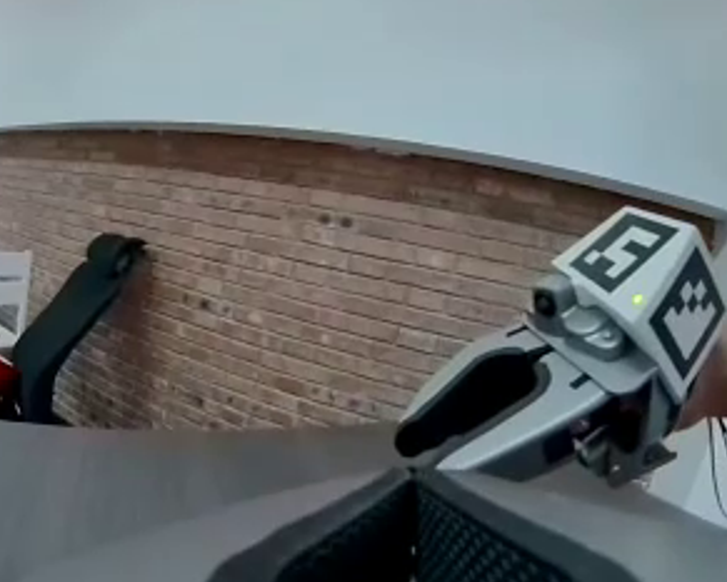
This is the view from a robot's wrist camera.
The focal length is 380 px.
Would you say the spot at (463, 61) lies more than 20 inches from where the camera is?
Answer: Yes
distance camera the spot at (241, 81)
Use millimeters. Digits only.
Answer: 1096
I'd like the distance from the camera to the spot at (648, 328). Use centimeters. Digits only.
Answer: 14.5
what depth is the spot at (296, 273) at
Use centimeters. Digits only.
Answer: 121.2
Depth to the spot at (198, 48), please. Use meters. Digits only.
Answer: 1.150
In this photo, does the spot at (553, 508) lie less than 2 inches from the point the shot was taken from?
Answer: No
